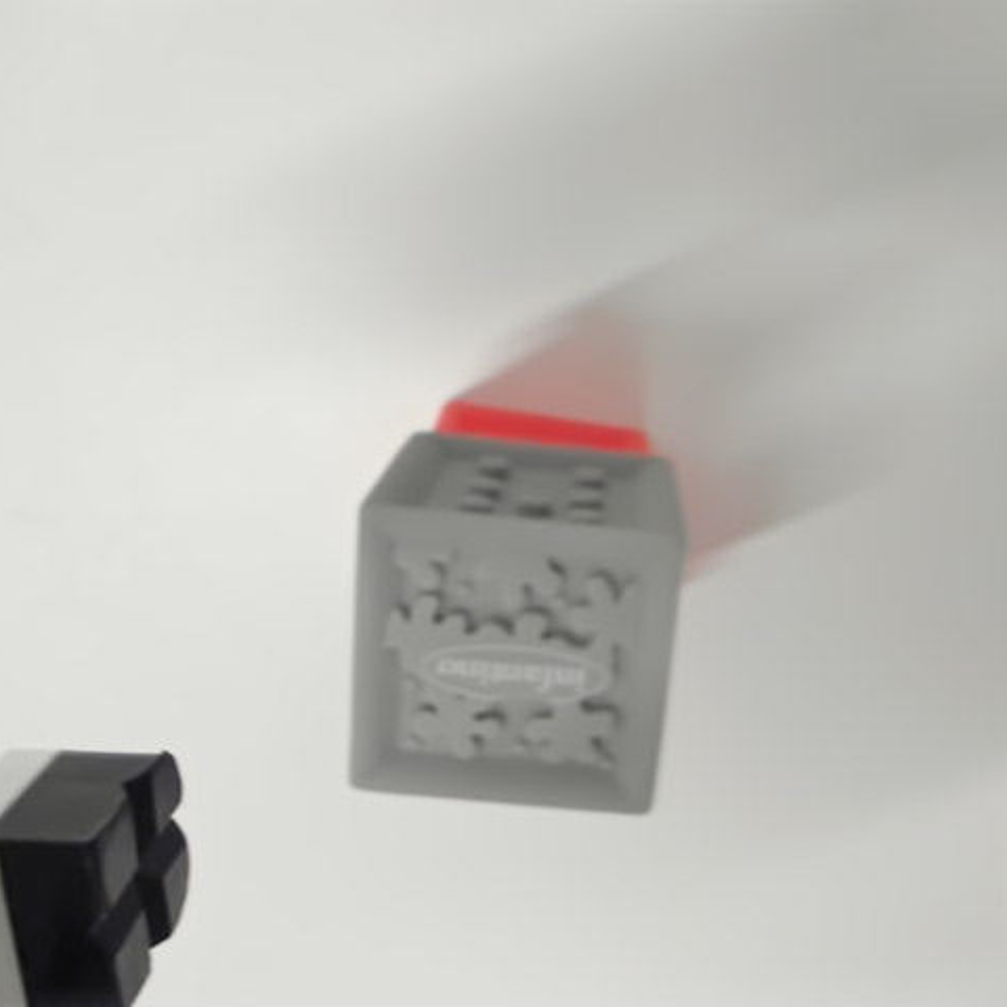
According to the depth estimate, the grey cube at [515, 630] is 7 inches from the camera.
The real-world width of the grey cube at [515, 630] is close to 2 inches.
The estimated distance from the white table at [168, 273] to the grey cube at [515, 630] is 6 inches.
